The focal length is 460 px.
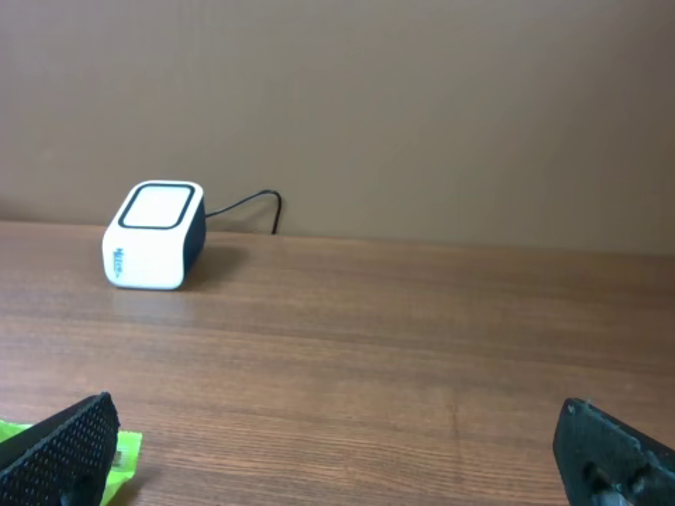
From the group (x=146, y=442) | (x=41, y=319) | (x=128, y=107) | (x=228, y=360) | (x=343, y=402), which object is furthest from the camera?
(x=128, y=107)

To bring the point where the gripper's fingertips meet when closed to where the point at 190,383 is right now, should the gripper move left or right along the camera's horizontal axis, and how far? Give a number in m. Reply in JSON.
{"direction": "left", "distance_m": 0.119}

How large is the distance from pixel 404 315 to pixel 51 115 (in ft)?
1.733

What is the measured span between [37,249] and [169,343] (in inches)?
11.75

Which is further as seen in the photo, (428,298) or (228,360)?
(428,298)

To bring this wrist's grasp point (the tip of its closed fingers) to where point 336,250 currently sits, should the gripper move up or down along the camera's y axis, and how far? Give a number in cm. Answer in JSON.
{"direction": "up", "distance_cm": 3.7}

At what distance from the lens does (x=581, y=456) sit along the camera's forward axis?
0.085 metres

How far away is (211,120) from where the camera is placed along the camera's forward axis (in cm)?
58.4

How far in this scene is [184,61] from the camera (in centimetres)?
55.6

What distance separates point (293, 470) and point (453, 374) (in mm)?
159

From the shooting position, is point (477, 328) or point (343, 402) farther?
point (477, 328)

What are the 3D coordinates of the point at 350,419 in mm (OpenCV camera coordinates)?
(10, 123, 337)

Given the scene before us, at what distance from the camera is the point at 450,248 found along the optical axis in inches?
24.08

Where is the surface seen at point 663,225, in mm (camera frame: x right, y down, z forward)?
(425, -36, 592)

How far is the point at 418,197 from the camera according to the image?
0.604 meters

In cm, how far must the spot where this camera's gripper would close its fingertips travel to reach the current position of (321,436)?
24.8

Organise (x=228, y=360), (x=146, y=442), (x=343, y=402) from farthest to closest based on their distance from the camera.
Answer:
(x=228, y=360)
(x=343, y=402)
(x=146, y=442)

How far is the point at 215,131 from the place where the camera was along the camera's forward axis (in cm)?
59.0

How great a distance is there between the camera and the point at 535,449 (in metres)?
0.317

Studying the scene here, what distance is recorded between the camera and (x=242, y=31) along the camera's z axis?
536 millimetres

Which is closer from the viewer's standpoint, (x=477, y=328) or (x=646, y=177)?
(x=477, y=328)

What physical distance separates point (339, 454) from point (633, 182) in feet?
1.666

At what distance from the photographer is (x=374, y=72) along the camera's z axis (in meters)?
0.543

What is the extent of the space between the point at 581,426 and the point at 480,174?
21.02 inches

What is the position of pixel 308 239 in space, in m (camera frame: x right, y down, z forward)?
(-0.039, -0.018, 0.624)

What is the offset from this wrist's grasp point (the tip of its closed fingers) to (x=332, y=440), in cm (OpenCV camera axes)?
(-0.3, 9.7, 22.5)

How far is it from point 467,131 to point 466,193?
0.263 ft
